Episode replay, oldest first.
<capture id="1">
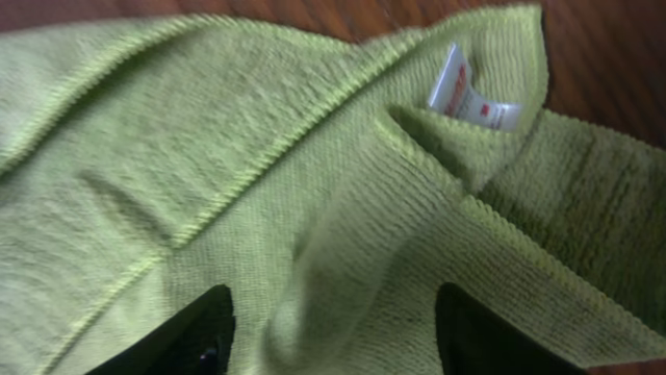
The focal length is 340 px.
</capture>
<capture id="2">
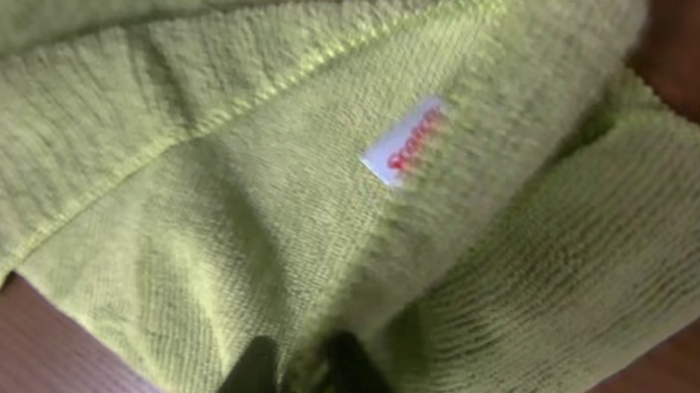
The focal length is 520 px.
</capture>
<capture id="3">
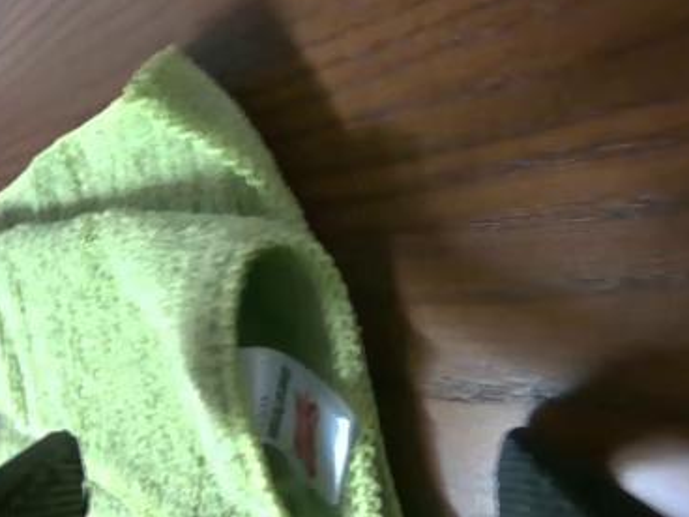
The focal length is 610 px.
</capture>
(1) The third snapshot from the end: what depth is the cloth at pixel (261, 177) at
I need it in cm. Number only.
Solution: 12.2
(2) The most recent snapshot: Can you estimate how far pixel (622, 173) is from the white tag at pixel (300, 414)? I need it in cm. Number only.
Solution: 6.4
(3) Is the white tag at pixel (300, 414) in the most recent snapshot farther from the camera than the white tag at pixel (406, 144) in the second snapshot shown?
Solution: no
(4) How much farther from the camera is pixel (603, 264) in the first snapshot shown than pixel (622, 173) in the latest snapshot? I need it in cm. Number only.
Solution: 2.7
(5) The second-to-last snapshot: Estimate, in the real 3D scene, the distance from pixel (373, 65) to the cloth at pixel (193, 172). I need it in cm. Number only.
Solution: 6.0
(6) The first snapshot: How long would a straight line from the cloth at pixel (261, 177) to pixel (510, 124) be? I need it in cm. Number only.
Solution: 8.5
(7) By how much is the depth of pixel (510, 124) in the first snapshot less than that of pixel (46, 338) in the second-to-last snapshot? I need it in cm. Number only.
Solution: 6.7
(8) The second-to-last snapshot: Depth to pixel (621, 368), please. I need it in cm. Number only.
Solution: 13.1
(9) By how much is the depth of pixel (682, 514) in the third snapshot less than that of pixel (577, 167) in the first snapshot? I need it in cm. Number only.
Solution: 2.7
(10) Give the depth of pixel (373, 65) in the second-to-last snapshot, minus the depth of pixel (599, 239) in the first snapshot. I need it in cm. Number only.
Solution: 2.8
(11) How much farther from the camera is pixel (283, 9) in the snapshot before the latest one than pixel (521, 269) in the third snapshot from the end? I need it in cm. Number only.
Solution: 4.2
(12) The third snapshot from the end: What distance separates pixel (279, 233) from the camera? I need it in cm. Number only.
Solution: 12.4
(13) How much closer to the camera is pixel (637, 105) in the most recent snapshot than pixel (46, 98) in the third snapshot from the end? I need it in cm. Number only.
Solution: 4.4
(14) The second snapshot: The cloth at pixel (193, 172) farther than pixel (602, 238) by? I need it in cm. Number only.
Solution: 2.4
